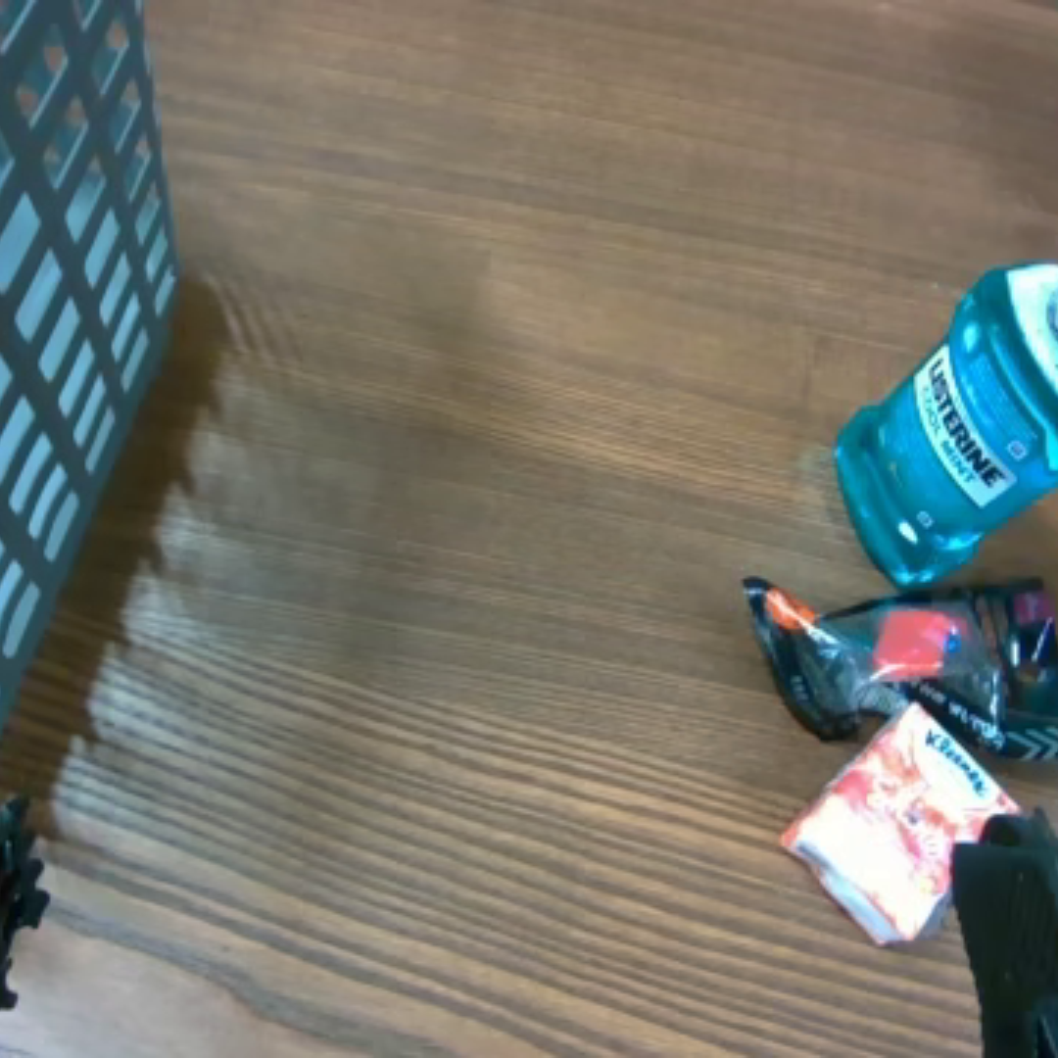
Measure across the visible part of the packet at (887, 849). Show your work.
Physical size ≈ 7.3 cm
Edge pixels: (836, 901), (974, 764)
Apparent size = √((974 − 836)² + (901 − 764)²) = 194 px
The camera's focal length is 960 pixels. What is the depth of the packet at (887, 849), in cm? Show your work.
Distance from the camera = focal length × physical size / apparent size = 960 × 7.3 / 194 = 36.1 cm
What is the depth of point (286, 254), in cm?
45.8
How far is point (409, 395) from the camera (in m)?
0.433
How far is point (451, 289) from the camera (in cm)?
45.7
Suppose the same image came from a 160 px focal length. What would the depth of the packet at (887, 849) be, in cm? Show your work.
Distance from the camera = focal length × physical size / apparent size = 160 × 7.3 / 194 = 6.0 cm
